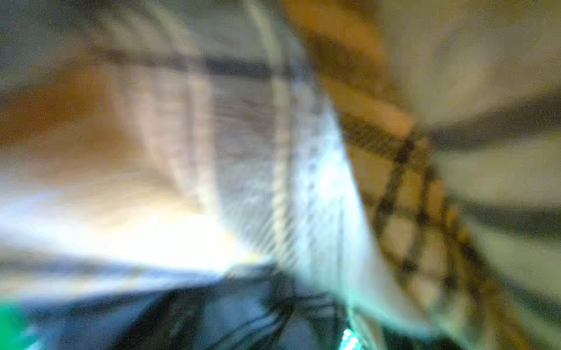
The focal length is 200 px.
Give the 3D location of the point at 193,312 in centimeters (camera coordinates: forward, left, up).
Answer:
(7.7, 3.5, -5.2)

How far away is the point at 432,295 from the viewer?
0.260 feet

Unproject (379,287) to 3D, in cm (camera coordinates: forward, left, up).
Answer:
(8.1, -4.1, -4.4)

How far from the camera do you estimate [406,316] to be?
74 mm

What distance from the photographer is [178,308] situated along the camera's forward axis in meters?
0.075

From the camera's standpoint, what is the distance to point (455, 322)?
0.253ft

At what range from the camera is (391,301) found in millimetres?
78

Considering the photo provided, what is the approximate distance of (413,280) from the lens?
0.081 m

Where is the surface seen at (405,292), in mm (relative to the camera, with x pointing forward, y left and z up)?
(78, -50, -45)

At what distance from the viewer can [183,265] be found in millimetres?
81

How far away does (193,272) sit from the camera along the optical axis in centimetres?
8.1

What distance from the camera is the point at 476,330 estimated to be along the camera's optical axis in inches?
3.00
